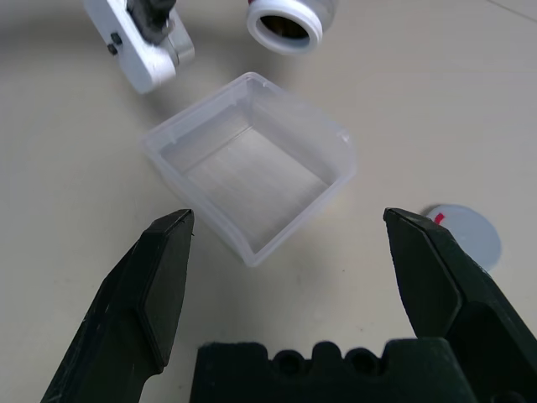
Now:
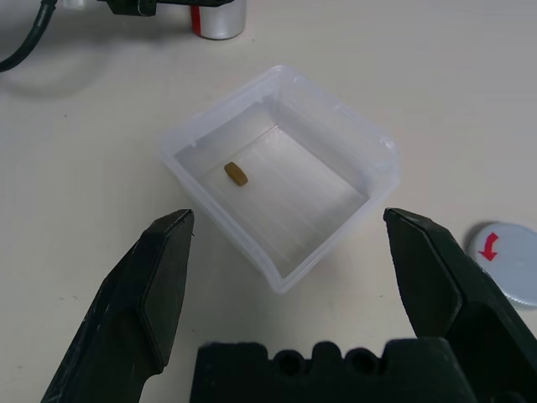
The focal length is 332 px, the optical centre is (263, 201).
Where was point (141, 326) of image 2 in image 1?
on the gripper
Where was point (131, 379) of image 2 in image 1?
on the gripper
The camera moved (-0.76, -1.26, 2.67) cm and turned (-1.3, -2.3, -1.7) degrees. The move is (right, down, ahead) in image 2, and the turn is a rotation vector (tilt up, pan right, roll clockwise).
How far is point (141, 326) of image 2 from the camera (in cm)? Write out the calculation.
Same point in image 1: it moves with the camera, so can't triangulate
Estimated depth ≈ 8.1 cm
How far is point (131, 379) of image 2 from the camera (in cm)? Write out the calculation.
Same point in image 1: it moves with the camera, so can't triangulate
Estimated depth ≈ 8.0 cm
